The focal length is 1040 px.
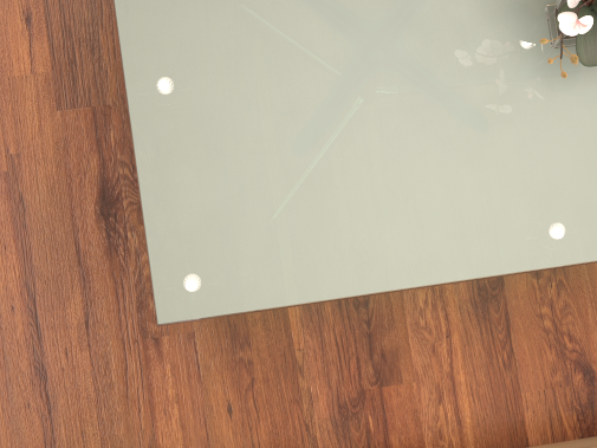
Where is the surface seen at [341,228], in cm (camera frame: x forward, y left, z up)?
(195, -8, -1)

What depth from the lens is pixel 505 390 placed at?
8.11ft

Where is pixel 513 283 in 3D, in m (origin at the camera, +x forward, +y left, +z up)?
(2.50, -0.52, -0.14)

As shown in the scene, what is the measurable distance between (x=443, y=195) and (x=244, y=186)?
37cm

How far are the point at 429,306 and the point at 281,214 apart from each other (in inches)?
26.6

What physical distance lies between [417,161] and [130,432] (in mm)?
1003

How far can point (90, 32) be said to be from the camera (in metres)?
2.56

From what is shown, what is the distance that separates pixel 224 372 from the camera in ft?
8.15

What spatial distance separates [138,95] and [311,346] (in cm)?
80

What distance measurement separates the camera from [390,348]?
2485 millimetres

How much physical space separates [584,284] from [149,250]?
1116 mm

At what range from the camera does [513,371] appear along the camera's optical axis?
2.48 metres

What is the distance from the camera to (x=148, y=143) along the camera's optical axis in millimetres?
1968

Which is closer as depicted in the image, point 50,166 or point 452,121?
point 452,121

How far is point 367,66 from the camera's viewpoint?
198 centimetres

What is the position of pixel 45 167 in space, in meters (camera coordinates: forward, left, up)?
(2.53, 0.59, 0.13)

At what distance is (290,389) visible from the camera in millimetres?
2479

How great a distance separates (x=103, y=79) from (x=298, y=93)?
0.74 m

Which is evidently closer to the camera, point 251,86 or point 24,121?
point 251,86

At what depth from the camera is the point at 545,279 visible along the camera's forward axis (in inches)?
98.3

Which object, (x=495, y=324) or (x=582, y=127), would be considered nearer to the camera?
(x=582, y=127)
